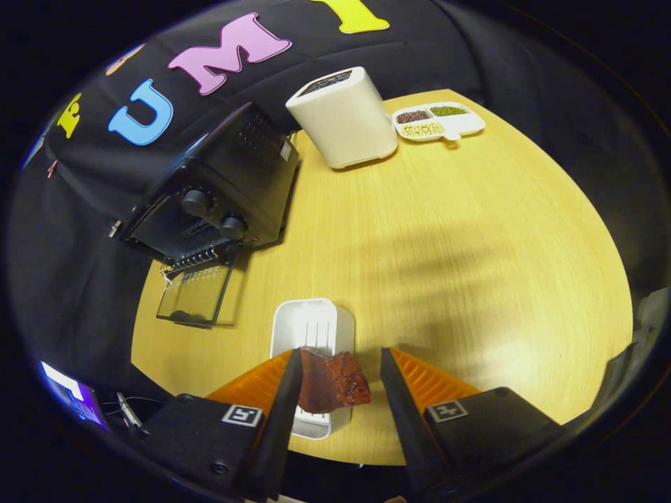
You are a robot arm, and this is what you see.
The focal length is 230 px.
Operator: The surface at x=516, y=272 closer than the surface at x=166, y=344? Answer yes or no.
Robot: yes
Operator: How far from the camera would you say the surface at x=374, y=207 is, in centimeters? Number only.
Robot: 28.6
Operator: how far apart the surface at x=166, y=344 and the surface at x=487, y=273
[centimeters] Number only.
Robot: 61.9
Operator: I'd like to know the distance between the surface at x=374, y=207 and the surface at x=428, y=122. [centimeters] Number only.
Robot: 22.6
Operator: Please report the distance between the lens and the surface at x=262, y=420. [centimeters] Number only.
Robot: 5.9
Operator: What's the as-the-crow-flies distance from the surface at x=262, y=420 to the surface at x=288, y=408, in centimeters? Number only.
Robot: 2.2
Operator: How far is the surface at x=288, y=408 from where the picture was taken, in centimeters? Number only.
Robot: 7.8
